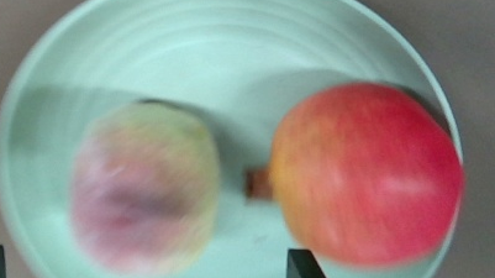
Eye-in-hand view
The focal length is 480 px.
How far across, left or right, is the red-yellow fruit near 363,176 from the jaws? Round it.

Probably 8 cm right.

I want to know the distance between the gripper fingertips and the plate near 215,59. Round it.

Approximately 10 cm.

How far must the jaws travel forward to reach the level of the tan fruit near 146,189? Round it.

Looks like 4 cm.

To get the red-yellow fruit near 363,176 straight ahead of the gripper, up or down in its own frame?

The gripper should go up.

